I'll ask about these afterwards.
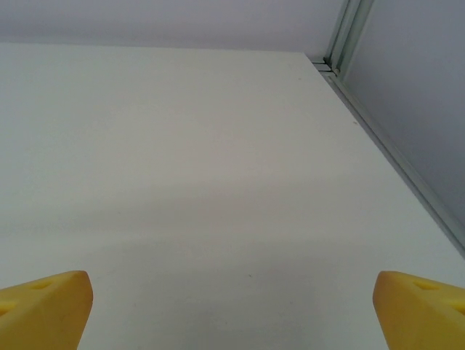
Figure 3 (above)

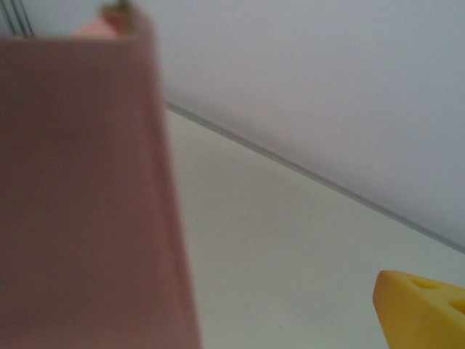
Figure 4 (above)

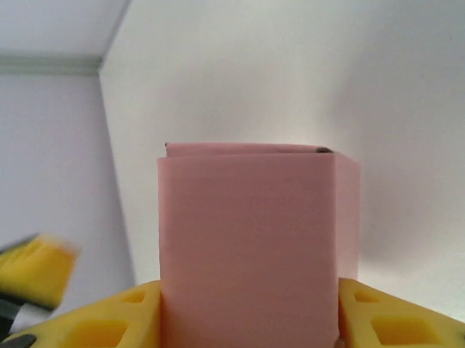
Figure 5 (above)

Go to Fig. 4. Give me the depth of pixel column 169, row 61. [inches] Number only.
19.9
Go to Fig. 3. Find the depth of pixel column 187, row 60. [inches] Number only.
16.4
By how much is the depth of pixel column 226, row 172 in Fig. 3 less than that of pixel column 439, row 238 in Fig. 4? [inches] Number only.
6.7
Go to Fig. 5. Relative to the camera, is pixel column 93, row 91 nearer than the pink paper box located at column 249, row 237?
No
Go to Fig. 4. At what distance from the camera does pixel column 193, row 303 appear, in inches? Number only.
12.4
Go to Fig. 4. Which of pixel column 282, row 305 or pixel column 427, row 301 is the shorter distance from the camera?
pixel column 427, row 301
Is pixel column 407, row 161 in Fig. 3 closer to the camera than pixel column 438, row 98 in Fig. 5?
No
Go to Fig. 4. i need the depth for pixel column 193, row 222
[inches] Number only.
15.0
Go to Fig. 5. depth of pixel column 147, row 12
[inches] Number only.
19.5
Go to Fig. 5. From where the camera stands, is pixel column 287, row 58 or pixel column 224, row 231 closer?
pixel column 224, row 231
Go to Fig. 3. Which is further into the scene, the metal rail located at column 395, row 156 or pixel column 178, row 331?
metal rail located at column 395, row 156
